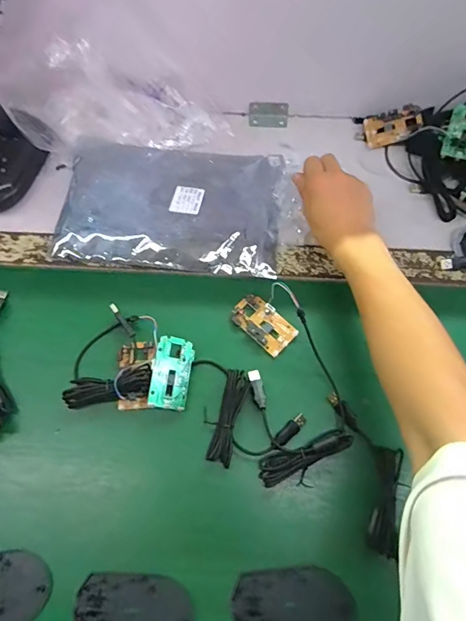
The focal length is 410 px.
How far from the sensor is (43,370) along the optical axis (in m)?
0.490

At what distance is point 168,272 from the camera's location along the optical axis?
1.764 feet

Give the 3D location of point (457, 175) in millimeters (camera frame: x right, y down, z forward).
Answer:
(324, -195, 598)

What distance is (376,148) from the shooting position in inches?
24.81

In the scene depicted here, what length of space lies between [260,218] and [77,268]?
251mm

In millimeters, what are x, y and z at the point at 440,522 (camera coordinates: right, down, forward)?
(132, 135, 263)

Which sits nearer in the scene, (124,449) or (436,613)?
(436,613)

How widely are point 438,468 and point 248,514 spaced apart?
21.1 centimetres

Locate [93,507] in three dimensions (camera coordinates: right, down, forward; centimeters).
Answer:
(-14.6, 20.6, 43.3)

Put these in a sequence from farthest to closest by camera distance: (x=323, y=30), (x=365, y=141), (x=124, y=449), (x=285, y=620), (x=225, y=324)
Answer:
(x=365, y=141), (x=323, y=30), (x=225, y=324), (x=124, y=449), (x=285, y=620)

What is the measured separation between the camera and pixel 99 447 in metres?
0.459

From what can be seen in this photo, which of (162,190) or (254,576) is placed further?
(162,190)

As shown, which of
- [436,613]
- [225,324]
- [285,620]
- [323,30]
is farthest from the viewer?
[323,30]

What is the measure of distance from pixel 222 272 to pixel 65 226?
0.725 ft

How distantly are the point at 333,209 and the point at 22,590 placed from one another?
508 millimetres

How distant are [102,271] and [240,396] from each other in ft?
0.806

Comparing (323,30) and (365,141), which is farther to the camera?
(365,141)

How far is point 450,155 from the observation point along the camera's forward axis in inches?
21.86

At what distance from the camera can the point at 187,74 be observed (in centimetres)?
60.1

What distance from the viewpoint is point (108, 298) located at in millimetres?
522

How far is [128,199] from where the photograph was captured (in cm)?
57.1

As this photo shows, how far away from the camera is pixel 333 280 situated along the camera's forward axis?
0.527 m

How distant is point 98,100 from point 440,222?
505mm
